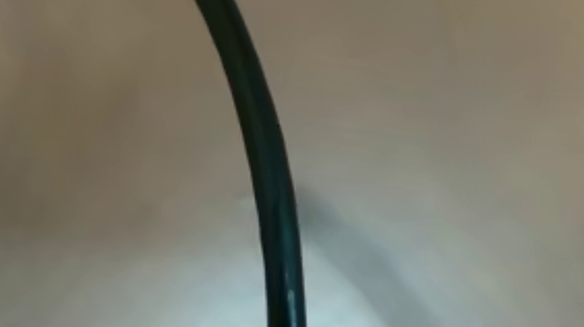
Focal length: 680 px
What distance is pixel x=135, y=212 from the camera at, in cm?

about 29.5 centimetres

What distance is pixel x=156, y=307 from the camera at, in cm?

about 29.5 centimetres

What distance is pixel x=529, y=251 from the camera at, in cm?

about 33.7 centimetres

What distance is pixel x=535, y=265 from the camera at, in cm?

about 33.7 centimetres

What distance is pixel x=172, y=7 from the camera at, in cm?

about 30.3 centimetres

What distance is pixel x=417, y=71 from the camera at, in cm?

about 32.8 centimetres

